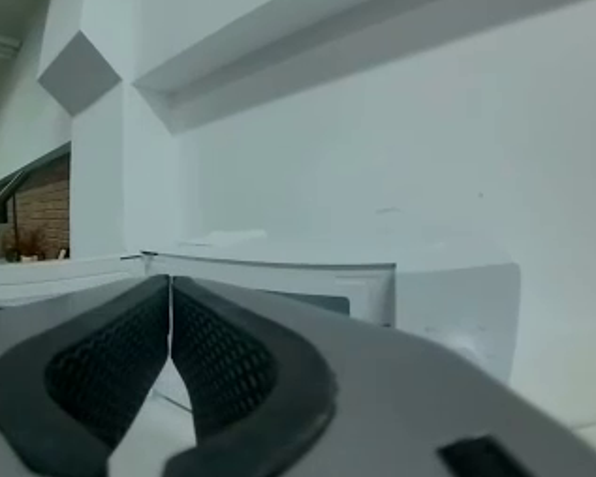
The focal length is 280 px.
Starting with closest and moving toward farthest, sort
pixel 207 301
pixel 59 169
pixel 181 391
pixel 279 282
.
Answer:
pixel 207 301 < pixel 279 282 < pixel 181 391 < pixel 59 169

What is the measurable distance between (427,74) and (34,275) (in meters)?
0.725

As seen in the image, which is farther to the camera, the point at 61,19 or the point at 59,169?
the point at 59,169

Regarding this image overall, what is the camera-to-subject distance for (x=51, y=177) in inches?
51.82

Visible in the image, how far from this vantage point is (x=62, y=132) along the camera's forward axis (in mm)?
943

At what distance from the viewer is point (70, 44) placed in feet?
1.640

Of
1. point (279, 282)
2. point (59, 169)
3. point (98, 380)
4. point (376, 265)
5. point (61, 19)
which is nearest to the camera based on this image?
point (98, 380)

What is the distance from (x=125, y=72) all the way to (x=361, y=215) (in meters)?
0.742

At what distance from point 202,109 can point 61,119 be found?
2.906 feet

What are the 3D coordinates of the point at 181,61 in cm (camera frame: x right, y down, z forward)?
(-27.6, -45.2, 59.1)

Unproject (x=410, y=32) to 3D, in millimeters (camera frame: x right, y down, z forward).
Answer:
(264, -384, 507)

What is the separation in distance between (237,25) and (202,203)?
0.492 metres

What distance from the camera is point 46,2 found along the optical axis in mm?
1068

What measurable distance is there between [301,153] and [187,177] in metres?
0.370

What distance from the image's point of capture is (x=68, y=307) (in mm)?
70

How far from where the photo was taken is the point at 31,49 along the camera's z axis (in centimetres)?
119.4

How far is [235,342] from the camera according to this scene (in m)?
0.085

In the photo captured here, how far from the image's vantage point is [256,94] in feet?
2.174

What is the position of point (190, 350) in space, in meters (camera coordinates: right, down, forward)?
(-0.035, 0.042, 0.100)

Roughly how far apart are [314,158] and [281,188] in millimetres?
107

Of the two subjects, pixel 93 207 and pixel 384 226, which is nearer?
pixel 384 226

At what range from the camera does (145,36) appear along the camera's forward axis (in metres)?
0.590

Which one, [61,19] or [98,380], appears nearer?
[98,380]
